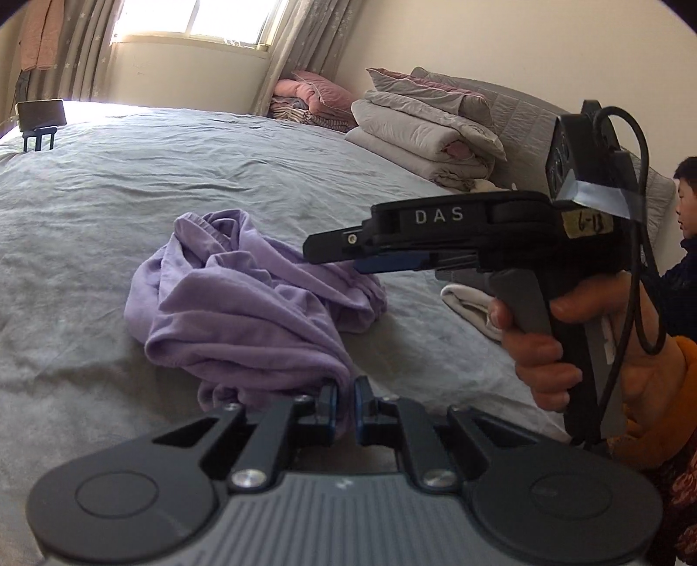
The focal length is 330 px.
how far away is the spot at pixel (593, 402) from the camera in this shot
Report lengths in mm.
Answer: I'd estimate 142mm.
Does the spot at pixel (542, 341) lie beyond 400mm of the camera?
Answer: No
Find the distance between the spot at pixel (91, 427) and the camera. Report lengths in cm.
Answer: About 12.3cm.
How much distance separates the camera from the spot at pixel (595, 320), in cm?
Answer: It's about 14.1cm away.
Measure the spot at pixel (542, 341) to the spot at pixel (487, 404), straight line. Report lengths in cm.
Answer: It's about 10.6cm.
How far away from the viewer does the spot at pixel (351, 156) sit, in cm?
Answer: 108.9cm, roughly.
